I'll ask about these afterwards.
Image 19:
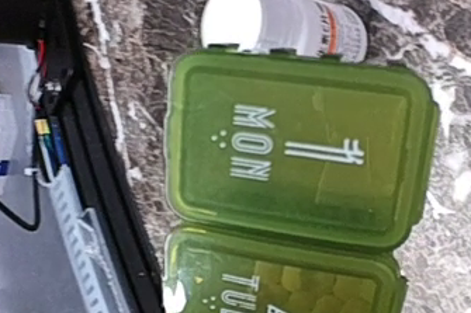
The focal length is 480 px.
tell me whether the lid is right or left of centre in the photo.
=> Right.
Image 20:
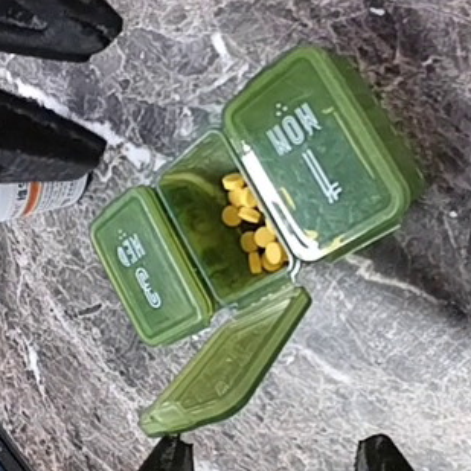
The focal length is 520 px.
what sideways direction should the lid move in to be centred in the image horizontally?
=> Right.
